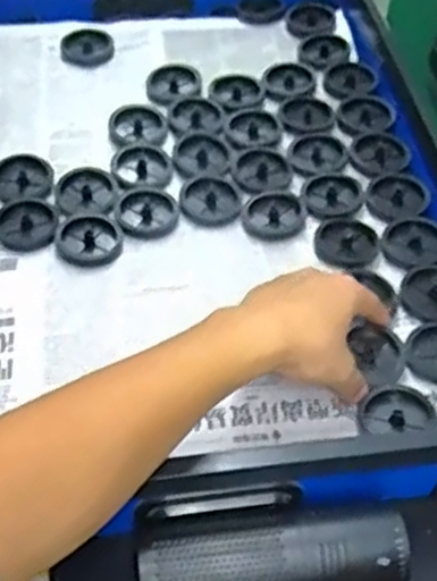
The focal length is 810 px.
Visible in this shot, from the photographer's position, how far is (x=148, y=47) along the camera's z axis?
87.3cm

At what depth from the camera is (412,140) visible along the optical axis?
0.76m

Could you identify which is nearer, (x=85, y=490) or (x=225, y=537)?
(x=85, y=490)

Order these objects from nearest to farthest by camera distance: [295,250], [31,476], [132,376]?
1. [31,476]
2. [132,376]
3. [295,250]

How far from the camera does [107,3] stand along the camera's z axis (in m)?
0.93

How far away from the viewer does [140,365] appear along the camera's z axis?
0.45m

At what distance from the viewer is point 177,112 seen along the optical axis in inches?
31.18

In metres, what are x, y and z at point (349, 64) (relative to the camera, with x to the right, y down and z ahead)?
(0.134, -0.232, 0.844)

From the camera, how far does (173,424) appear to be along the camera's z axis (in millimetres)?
455

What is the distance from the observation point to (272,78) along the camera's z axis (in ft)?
2.73

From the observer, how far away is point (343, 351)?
50.6 cm

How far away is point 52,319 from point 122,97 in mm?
290

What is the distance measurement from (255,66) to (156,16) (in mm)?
147

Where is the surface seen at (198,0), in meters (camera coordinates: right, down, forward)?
(-0.023, -0.325, 0.927)

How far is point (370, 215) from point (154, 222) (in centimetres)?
18.4

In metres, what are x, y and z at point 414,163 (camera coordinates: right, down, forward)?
(0.177, -0.113, 0.734)

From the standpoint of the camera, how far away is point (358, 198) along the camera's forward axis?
70.8cm

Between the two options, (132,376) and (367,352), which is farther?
(367,352)

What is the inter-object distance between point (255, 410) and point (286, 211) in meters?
0.21

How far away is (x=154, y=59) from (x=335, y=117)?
0.20 m

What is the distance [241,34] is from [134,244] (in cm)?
34.3

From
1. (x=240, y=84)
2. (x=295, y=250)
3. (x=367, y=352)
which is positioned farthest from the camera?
(x=240, y=84)

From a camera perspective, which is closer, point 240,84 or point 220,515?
point 220,515
